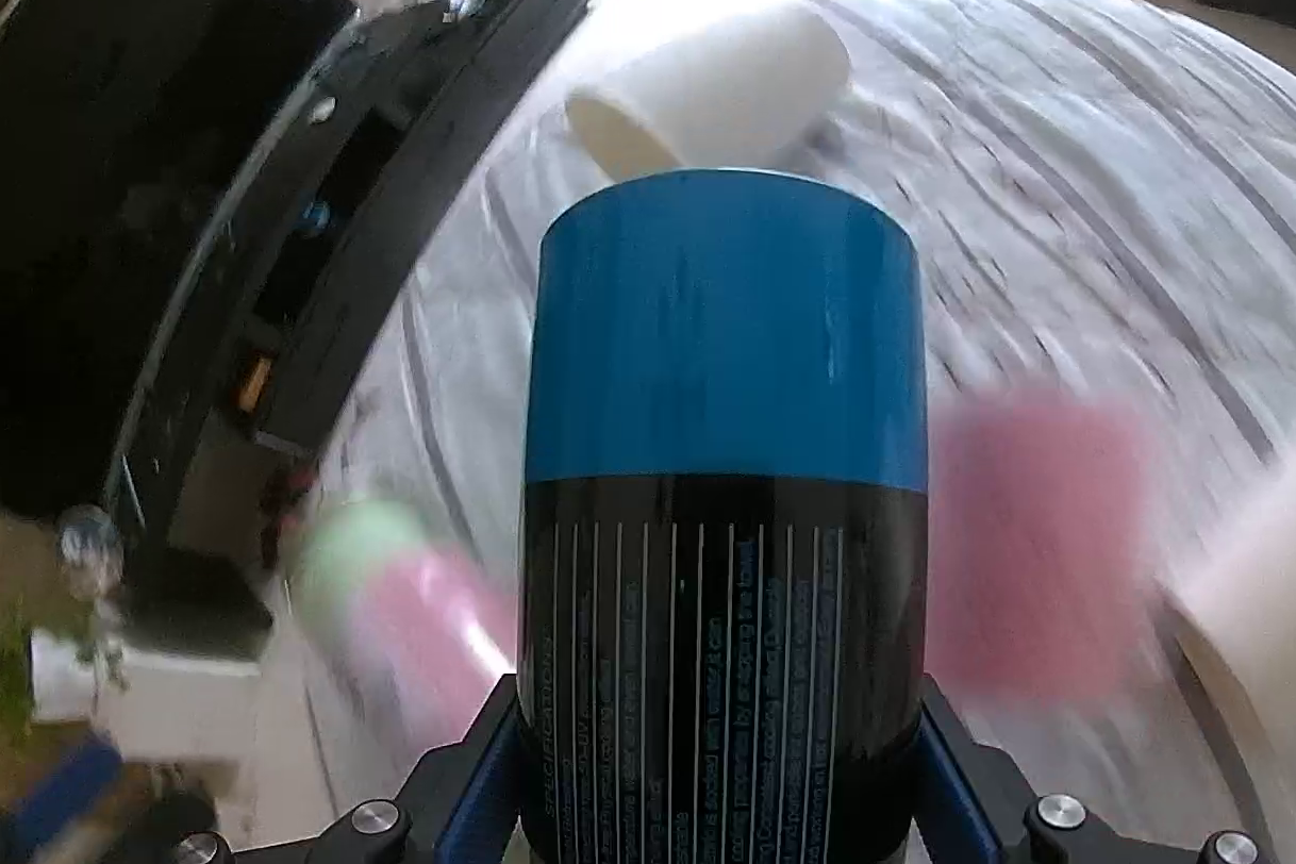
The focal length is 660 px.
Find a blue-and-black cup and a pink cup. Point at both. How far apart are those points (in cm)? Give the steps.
Blue-and-black cup: at (730, 538), depth ≈ 8.0 cm
Pink cup: at (1039, 549), depth ≈ 12.6 cm
Gap in the image plane ≈ 6.6 cm
Depth gap = 12.6 − 8.0 = 4.6 cm
Distance = √(gap in the image plane² + depth gap²) = √(6.6² + 4.6²) = 8.0 cm
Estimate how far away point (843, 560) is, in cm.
8.3
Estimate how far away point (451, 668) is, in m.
0.161
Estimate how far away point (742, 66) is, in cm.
17.0
